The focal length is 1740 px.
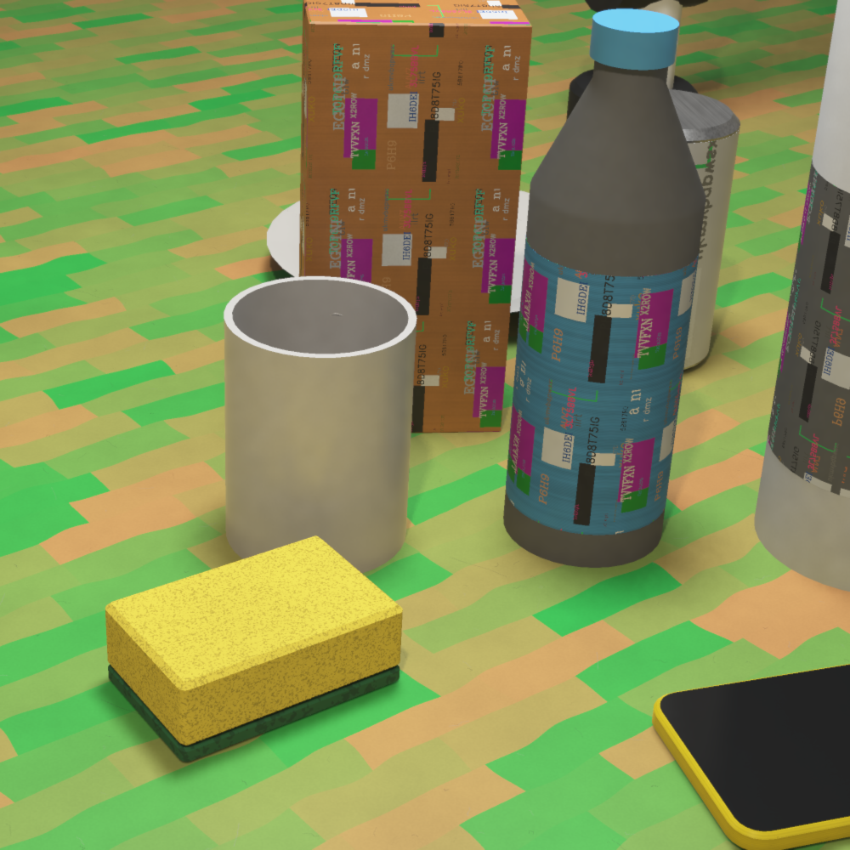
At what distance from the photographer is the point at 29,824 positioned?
533 mm

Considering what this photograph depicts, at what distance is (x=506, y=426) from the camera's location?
0.77m

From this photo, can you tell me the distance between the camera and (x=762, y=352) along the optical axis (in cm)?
85.3

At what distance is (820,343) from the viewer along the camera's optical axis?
2.095ft

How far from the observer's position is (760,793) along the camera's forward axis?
0.55m

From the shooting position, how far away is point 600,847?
1.759ft

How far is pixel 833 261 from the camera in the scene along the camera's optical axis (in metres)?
0.62

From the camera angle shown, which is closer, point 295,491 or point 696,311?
point 295,491

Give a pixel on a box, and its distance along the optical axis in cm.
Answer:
[421,179], 70.6 cm

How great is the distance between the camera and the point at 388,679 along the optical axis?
23.66 inches

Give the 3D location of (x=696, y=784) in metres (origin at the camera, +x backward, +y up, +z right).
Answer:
(-0.559, -0.115, 0.087)

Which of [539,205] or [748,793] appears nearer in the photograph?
[748,793]

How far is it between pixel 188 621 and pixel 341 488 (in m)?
0.09

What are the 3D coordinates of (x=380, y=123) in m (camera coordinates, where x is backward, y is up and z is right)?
(-0.693, 0.120, -0.018)

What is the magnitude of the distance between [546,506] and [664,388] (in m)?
0.07

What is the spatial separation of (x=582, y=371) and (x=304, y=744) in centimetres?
17.0

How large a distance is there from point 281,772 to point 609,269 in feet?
0.68

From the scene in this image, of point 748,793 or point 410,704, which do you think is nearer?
point 748,793

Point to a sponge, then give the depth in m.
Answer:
(252, 646), 0.566 m
